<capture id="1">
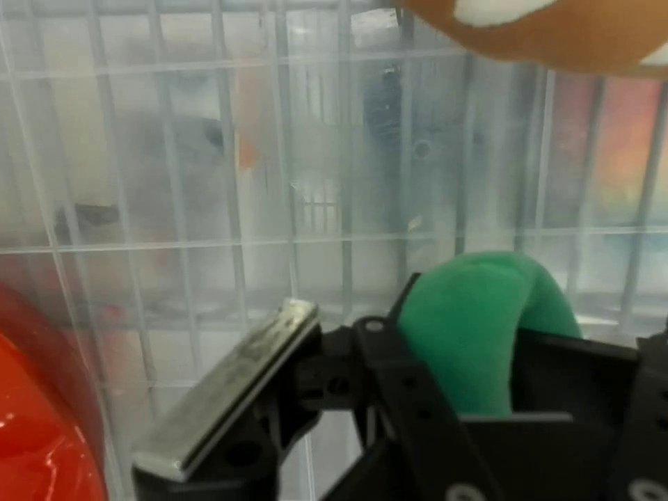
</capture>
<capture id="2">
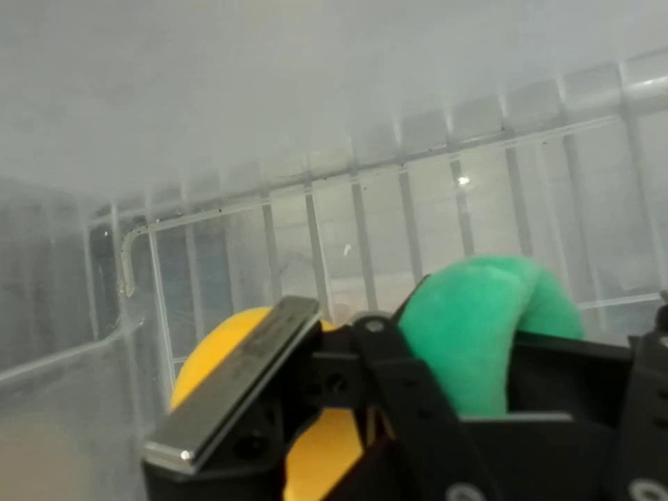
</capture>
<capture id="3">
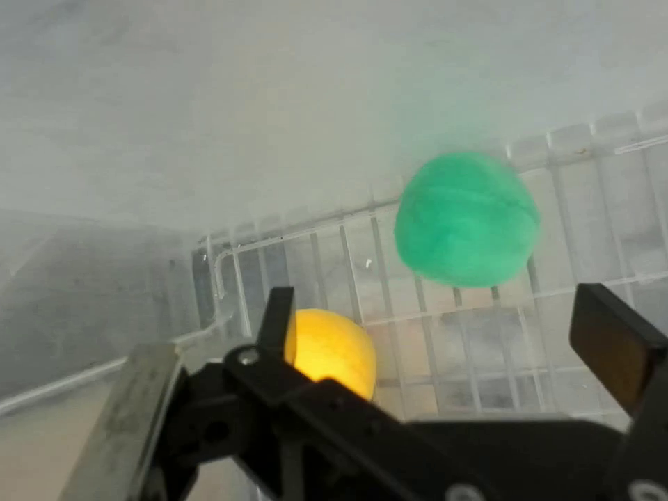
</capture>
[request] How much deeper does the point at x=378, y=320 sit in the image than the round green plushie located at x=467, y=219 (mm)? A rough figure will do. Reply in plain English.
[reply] Around 68 mm deeper.
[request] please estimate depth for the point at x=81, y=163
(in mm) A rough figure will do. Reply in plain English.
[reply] Depth: 200 mm.
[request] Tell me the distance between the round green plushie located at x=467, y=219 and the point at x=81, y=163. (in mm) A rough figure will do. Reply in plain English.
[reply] Roughly 165 mm in a straight line.
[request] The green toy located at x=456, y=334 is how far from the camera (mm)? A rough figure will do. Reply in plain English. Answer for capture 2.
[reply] That's 118 mm.
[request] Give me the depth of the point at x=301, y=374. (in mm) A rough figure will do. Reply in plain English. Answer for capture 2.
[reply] Around 109 mm.
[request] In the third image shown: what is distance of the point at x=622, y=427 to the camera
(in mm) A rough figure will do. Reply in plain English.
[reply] Roughly 249 mm from the viewpoint.
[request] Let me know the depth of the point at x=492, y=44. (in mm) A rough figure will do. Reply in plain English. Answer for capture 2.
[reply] About 157 mm.
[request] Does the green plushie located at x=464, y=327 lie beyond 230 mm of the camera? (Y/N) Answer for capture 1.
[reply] N
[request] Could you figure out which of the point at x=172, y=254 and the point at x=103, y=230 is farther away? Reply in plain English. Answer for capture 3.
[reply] The point at x=172, y=254.
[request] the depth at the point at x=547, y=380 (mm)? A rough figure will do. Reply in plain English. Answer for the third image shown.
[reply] I'd say 264 mm.
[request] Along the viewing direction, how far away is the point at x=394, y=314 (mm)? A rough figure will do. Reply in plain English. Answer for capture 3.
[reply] It's about 299 mm away.
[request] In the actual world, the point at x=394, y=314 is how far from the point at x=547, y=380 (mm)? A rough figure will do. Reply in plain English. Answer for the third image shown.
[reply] Around 89 mm, point to point.
